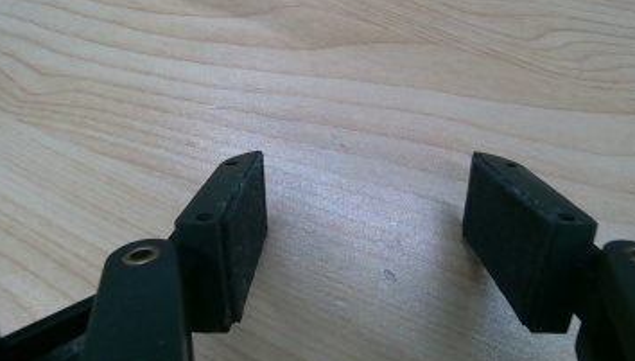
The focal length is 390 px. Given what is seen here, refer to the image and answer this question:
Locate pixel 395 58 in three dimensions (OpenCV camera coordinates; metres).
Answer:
(0.029, -0.045, 0.140)

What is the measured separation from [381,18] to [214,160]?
3.32 inches

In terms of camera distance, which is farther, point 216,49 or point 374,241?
point 216,49

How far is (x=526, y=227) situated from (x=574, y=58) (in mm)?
103

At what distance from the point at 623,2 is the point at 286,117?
0.477 feet

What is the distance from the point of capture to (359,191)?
11.7 centimetres

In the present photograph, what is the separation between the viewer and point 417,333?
0.325 ft

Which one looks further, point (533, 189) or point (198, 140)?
point (198, 140)

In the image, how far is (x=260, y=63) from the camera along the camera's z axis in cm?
14.1

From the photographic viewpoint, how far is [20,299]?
0.108 m

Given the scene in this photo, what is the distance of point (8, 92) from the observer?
0.140m

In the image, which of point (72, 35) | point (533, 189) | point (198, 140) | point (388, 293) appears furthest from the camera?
point (72, 35)

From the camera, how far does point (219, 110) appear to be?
133 mm

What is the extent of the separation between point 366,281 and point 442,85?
73mm

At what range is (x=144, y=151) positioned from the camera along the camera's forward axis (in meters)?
0.127

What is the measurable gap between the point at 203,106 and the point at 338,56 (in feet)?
0.167

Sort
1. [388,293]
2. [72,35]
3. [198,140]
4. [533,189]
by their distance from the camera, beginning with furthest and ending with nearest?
1. [72,35]
2. [198,140]
3. [388,293]
4. [533,189]

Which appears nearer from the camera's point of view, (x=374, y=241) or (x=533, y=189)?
(x=533, y=189)

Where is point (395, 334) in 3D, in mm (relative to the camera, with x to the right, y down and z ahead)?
(20, 39, 99)

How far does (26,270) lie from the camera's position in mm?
111

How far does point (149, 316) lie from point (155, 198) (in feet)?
0.240

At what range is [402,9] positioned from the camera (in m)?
0.151

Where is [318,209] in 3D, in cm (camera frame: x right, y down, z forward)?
(0.0, 0.8, 11.5)
